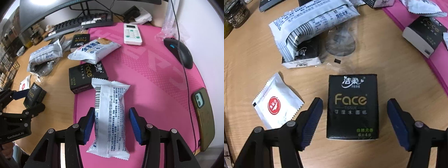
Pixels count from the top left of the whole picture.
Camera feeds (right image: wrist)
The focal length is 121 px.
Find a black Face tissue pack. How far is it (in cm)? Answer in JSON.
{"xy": [352, 107], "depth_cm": 10.2}
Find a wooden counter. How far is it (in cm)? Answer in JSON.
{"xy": [395, 72], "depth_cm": 13.8}
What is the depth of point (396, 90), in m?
0.13
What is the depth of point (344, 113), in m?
0.10
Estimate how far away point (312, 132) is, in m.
0.09
